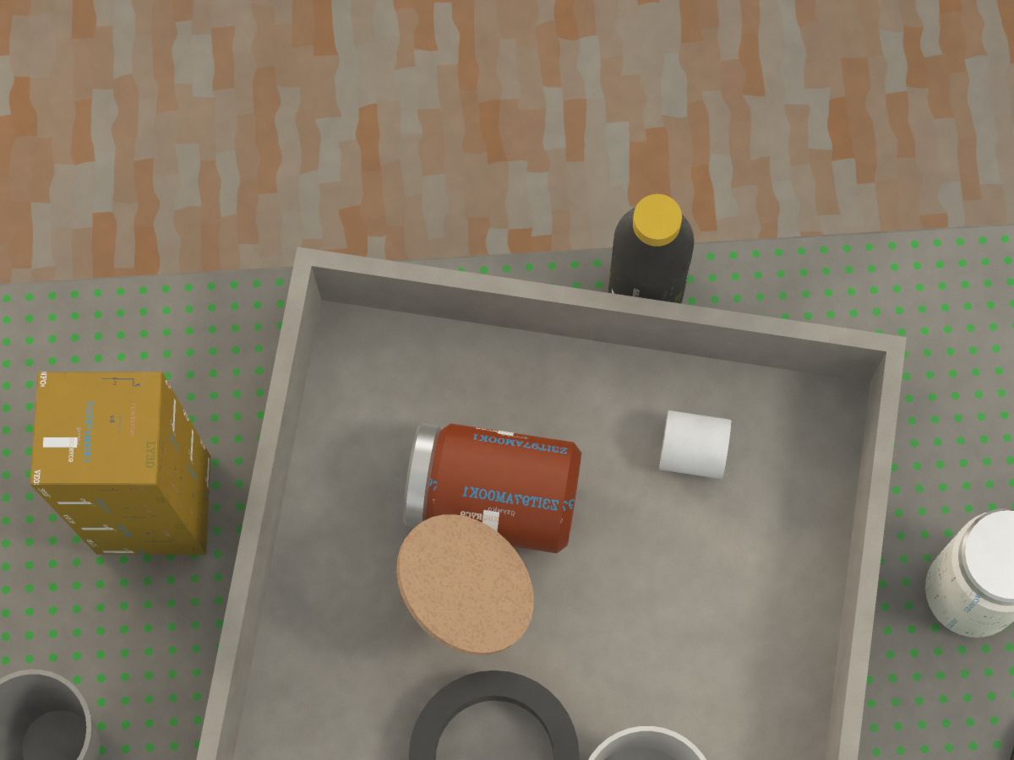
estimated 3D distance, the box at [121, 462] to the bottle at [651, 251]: 36 cm
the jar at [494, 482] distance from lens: 141 cm
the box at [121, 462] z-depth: 128 cm
